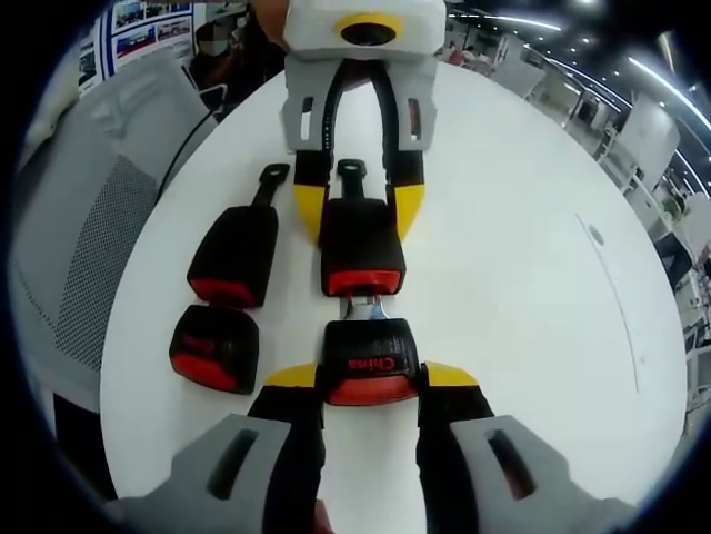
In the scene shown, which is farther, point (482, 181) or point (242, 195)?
point (482, 181)

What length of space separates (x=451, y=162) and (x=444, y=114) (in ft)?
0.581

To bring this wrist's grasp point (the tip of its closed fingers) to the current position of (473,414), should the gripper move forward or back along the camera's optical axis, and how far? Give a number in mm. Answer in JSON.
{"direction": "back", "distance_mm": 62}

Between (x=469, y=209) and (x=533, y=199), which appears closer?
(x=469, y=209)

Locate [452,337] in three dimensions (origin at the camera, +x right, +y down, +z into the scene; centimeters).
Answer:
(6.3, 5.0, 15.1)

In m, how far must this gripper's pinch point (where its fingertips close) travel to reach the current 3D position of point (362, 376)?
0.021

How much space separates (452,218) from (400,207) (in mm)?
92

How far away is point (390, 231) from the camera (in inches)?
6.05

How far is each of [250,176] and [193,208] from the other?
0.071 meters

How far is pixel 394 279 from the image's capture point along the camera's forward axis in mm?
142

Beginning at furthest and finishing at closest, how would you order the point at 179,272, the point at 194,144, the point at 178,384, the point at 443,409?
the point at 194,144 → the point at 179,272 → the point at 178,384 → the point at 443,409

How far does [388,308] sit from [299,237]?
0.291ft

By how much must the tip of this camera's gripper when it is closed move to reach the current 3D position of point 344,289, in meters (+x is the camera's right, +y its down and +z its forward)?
(-0.014, -0.047, 0.018)

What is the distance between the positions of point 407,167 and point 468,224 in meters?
0.113

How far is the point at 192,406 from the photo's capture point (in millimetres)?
101

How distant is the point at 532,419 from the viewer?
0.115 meters

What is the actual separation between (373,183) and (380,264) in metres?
0.124

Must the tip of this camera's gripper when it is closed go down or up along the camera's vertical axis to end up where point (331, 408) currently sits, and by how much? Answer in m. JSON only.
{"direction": "down", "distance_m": 0.021}

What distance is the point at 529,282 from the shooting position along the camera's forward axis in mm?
188

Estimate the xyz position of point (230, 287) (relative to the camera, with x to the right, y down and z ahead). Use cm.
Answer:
(-7.4, 1.2, 11.8)

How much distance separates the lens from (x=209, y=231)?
0.454 ft

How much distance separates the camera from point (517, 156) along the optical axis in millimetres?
321

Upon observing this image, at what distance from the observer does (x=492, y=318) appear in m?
0.162

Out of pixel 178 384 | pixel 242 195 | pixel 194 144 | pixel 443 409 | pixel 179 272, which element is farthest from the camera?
pixel 194 144

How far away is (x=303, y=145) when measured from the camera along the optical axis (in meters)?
0.125

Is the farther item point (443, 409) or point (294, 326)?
point (294, 326)

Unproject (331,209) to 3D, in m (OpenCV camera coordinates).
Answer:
(-0.021, -0.040, 0.162)
